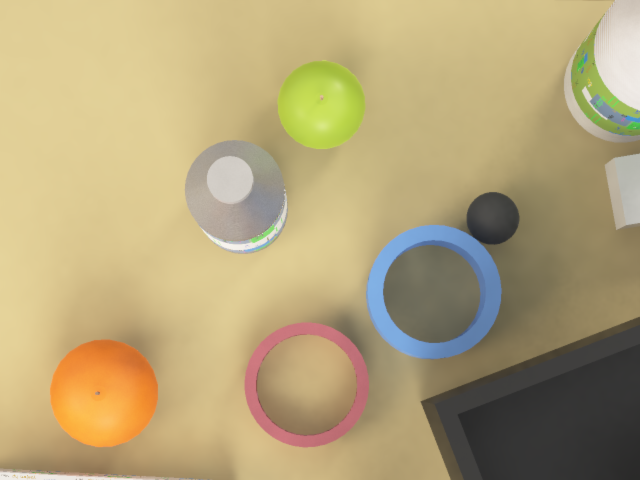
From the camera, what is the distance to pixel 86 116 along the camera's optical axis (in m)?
1.411

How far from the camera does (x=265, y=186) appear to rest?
48.50 inches

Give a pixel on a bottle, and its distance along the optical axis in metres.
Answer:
[237,196], 1.191 metres

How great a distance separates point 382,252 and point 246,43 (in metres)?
0.200

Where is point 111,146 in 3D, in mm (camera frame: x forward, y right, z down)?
(1409, -160, -72)

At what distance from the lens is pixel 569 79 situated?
138.1 cm

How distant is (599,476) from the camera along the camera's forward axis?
138.7cm

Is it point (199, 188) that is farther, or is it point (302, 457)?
point (302, 457)

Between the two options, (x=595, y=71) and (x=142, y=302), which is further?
(x=142, y=302)

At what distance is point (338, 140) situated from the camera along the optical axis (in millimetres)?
1367

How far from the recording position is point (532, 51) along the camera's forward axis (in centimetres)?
141.5

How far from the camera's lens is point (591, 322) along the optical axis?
1.399 m

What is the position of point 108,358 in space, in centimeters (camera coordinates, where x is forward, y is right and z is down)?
(133.1, -15.3, 8.6)

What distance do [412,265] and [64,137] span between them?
284 mm

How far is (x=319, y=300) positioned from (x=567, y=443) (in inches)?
8.53

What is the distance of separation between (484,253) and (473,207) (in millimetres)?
40

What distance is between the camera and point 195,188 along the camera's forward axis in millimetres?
1239
